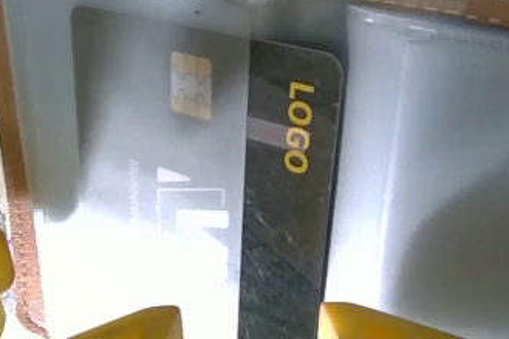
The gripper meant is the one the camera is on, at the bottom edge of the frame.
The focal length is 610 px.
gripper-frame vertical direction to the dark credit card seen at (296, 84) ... up
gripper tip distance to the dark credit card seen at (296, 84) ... 3.9 centimetres
